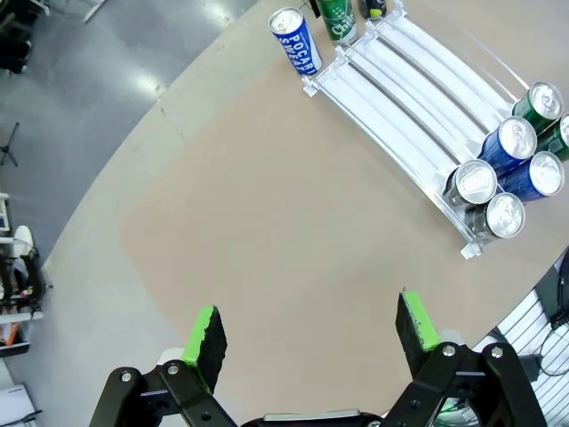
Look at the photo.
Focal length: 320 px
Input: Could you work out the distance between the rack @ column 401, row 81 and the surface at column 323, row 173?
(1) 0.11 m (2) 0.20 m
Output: 2
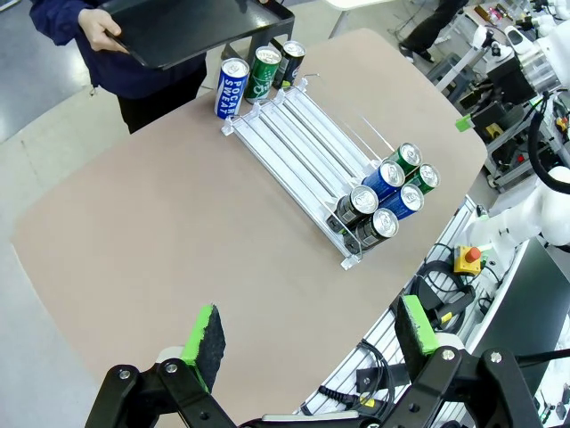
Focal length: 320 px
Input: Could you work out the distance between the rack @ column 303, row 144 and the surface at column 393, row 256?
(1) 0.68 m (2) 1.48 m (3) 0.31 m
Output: 3
